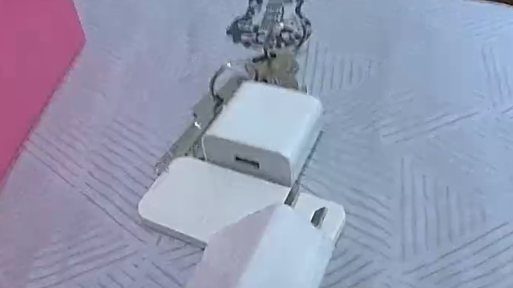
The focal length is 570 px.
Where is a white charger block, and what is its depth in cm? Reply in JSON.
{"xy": [264, 135], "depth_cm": 23.7}
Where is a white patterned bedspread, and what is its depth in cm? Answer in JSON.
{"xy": [511, 162], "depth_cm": 23.8}
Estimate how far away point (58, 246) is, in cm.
24.9
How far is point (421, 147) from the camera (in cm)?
25.2
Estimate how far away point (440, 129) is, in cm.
25.7
